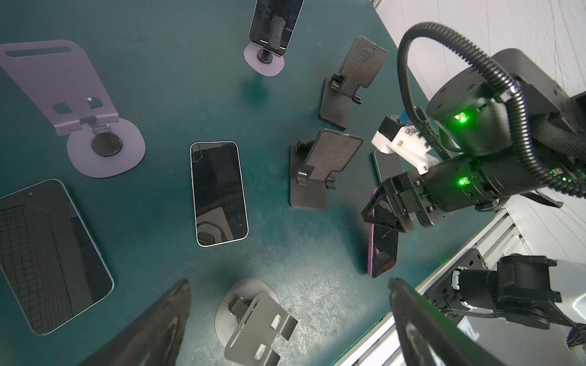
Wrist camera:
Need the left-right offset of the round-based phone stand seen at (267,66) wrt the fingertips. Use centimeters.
4.1 cm to the left
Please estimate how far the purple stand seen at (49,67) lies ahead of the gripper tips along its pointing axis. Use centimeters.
15.4 cm
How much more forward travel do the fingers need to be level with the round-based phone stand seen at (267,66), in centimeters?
42.0 cm
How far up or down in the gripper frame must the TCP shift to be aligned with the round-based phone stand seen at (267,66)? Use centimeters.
8.5 cm up
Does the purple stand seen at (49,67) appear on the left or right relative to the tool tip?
left
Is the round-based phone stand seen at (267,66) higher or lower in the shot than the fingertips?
higher
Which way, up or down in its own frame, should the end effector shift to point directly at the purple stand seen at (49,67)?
up
